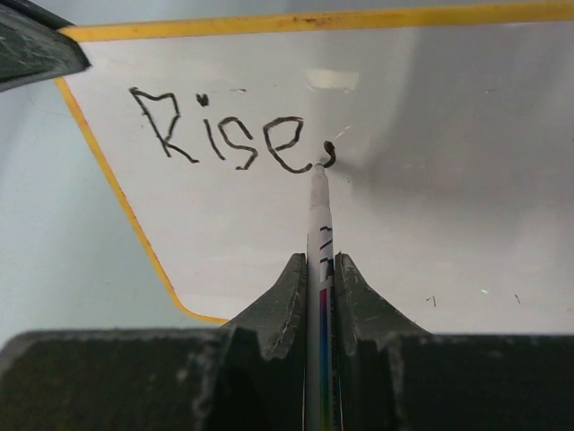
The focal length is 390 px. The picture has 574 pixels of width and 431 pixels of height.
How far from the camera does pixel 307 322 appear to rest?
10.6 centimetres

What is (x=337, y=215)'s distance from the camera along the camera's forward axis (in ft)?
0.664

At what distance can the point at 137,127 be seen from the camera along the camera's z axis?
20.2cm

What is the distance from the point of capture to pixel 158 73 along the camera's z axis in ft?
0.584

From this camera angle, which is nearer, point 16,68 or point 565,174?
point 565,174

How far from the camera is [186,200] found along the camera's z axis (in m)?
0.226

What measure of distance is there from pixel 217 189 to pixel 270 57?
0.081m

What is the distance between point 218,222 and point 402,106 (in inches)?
4.93

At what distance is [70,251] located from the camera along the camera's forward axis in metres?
0.383

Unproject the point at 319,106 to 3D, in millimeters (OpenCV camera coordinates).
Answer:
(14, -47, 166)

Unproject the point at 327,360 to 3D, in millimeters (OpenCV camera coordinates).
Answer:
(10, 36, 95)

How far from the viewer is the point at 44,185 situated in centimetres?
40.7

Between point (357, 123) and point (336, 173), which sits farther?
point (336, 173)

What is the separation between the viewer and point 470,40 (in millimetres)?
133

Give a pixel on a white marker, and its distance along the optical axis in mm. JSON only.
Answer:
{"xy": [319, 224], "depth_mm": 143}

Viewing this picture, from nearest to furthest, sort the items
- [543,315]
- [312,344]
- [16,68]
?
[312,344] < [16,68] < [543,315]

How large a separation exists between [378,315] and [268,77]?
117mm

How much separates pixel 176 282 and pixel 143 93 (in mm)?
142
